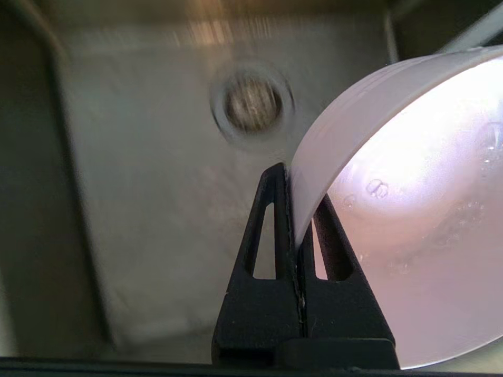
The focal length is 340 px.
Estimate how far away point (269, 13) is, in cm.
45.4
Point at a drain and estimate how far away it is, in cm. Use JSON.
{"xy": [250, 100], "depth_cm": 47.7}
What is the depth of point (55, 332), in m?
0.287
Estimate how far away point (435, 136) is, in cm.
16.0
